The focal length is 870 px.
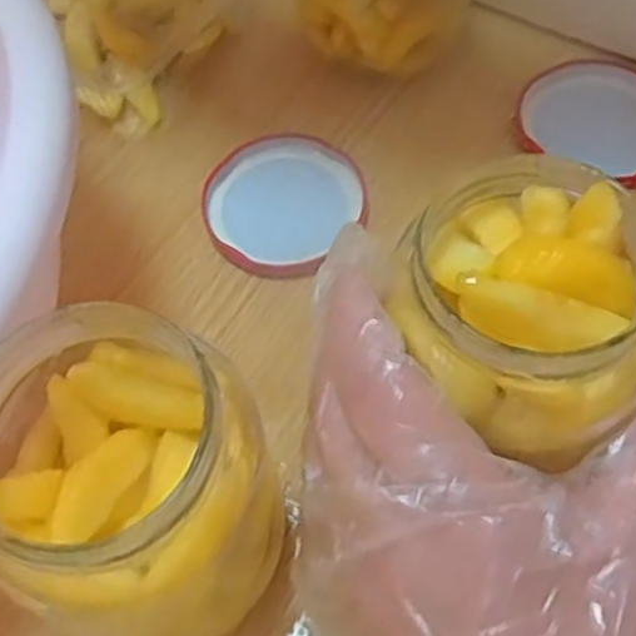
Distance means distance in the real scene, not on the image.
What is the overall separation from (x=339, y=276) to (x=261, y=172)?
144mm

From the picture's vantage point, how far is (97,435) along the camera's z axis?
266 mm

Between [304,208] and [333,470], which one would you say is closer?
[333,470]

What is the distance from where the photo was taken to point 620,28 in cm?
41.0

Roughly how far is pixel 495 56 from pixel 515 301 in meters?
0.259

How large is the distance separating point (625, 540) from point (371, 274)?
9.7cm

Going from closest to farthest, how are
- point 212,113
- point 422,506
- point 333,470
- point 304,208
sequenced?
point 422,506
point 333,470
point 304,208
point 212,113

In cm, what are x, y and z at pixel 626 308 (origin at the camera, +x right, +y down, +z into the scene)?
(8.6, -0.3, 24.3)

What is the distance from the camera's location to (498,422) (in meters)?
0.243

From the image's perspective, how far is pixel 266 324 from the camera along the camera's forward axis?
13.93 inches

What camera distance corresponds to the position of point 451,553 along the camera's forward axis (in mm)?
219

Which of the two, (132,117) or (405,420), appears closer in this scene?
(405,420)

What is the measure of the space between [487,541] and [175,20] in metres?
0.310

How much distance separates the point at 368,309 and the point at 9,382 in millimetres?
98

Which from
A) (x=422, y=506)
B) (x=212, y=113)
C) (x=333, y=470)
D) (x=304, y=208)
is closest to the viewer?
(x=422, y=506)

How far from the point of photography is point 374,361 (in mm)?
235

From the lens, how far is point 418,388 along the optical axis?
0.764 ft

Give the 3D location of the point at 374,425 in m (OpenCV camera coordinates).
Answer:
(0.015, 0.028, 0.234)

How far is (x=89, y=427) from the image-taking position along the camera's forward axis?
0.265 metres

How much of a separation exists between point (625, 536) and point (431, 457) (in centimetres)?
5.5

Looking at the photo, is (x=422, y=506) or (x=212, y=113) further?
(x=212, y=113)

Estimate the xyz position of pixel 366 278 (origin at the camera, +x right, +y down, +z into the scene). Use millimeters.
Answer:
(14, -12, 251)

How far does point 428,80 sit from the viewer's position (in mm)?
410
